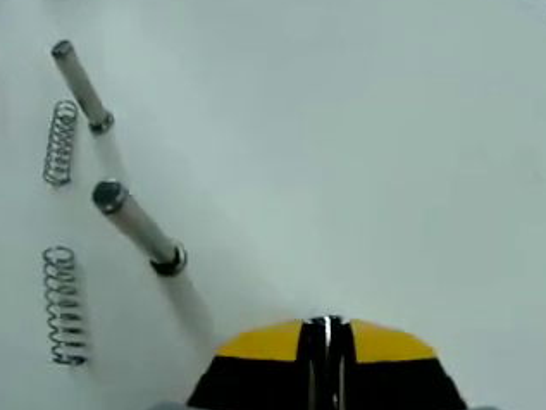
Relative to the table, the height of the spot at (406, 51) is 0.0 cm.
